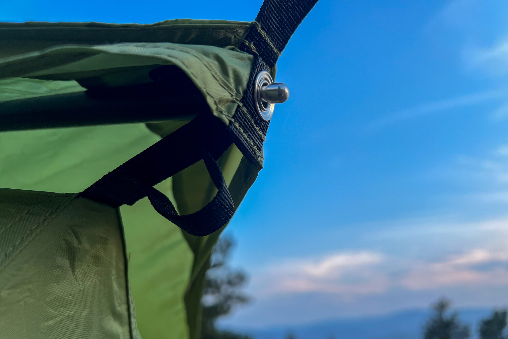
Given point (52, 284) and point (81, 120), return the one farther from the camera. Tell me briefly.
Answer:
Point (81, 120) is the farther one.
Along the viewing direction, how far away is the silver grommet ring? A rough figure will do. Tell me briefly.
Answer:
Its depth is about 22 cm.
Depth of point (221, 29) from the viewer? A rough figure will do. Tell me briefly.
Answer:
23 cm.
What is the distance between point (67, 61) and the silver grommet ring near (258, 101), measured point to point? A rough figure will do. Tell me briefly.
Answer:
Just about 7 cm.
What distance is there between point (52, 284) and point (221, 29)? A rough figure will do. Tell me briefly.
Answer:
Around 12 cm, point to point.
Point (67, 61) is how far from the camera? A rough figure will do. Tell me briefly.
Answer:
Point (67, 61) sits about 21 cm away.
